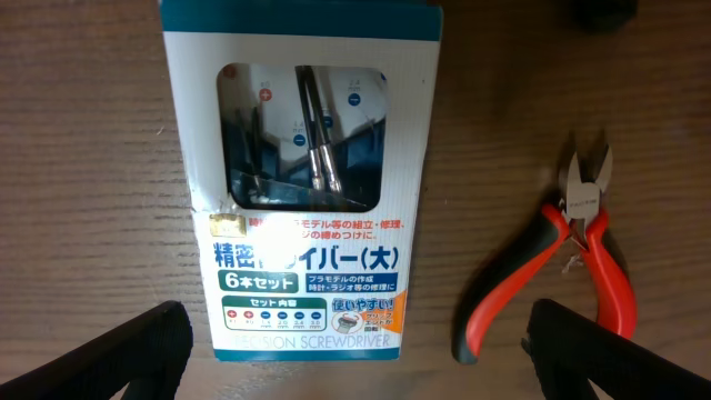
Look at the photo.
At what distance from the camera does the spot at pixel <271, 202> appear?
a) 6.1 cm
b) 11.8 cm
b
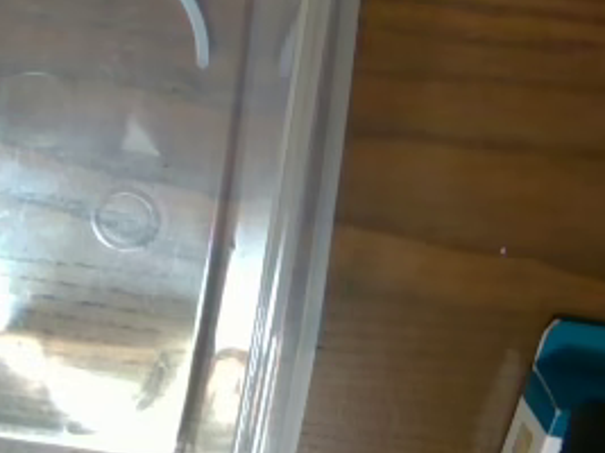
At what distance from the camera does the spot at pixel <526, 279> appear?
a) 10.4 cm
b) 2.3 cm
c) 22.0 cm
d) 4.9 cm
c
